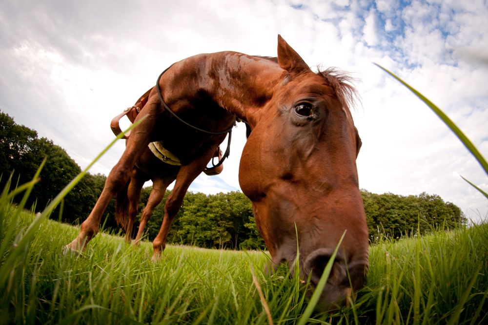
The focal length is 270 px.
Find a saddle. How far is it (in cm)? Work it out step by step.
Location: (158, 144)
Opposite edges: (119, 114), (217, 174)
Span in the image = √((217 − 119)² + (174 − 114)²) = 115 px
Real span ≈ 82.0 cm
Distance from the camera = focal length × real span ÷ span in the image = 270 × 82.0 ÷ 115 = 192.5 cm
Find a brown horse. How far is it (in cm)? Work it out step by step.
Location: (270, 160)
Opposite edges: (157, 84), (367, 235)
Span in the image = √((367 − 157)² + (235 − 84)²) = 259 px
Real span ≈ 101.6 cm
Distance from the camera = focal length × real span ÷ span in the image = 270 × 101.6 ÷ 259 = 105.9 cm
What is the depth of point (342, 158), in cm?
92.4
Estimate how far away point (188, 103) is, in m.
1.56
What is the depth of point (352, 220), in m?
0.80
